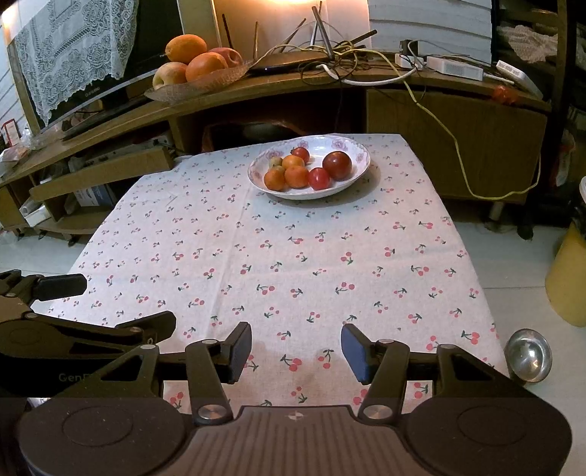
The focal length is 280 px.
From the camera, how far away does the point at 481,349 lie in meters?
0.185

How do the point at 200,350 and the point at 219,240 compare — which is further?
the point at 219,240

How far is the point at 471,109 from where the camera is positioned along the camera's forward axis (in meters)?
0.436

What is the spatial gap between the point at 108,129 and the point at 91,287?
1.281ft

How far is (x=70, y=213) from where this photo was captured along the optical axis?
0.823 m

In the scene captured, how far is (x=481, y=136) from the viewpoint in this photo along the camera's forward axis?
462mm

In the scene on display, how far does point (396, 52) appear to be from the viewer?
64.5cm

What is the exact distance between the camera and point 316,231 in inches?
13.17

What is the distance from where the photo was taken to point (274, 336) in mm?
239

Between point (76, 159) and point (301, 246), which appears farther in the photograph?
point (76, 159)

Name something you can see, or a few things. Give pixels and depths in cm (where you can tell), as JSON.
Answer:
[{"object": "small steel bowl", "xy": [528, 355], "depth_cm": 34.0}, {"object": "yellow bin", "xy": [577, 267]}, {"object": "white flowered plate", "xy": [356, 174]}, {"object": "cherry-print cloth", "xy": [280, 259], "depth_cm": 30.8}]

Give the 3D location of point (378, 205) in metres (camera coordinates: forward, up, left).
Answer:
(0.349, 0.043, -0.108)

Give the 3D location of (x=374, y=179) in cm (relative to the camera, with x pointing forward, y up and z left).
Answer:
(39.8, 8.8, -11.9)

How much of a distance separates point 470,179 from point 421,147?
0.136 metres

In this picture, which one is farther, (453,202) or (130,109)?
(453,202)

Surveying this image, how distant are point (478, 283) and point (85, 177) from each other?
0.855 metres

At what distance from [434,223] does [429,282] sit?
9.1 cm

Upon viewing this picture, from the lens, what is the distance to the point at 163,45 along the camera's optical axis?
0.573 m
